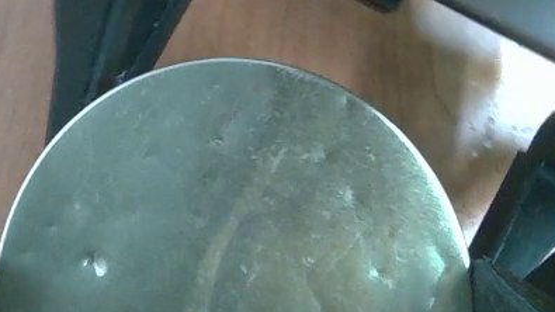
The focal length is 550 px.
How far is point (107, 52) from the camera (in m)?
0.10
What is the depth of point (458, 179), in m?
0.16
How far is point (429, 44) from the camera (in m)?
0.17
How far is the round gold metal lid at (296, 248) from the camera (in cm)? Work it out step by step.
True span ≈ 7.9 cm
Edge pixels: (0, 248), (464, 248)
Apparent span = 464 - 0 = 464 px
Depth = focal length × true span / apparent span = 550 × 7.9 / 464 = 9.4 cm
